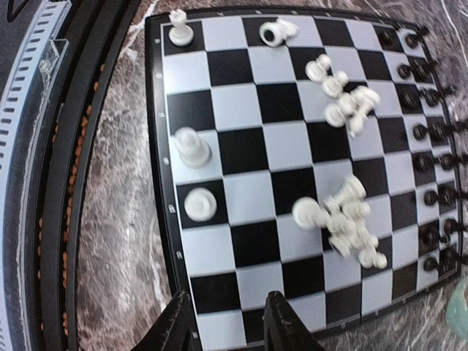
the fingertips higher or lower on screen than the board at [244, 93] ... lower
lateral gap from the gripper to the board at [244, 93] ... 1.1 cm right
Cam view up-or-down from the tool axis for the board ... up
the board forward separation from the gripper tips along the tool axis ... 11.6 cm
